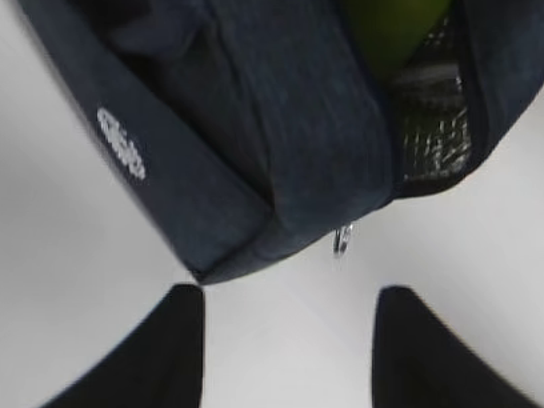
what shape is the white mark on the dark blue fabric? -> It's roughly oval.
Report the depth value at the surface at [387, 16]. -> About 0.205 m
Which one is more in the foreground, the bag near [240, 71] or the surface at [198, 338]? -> The surface at [198, 338]
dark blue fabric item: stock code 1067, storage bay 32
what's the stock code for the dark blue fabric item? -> The stock code is 1067.
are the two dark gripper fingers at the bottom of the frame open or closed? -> They're open, with a clear gap between them.
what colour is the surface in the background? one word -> Grey
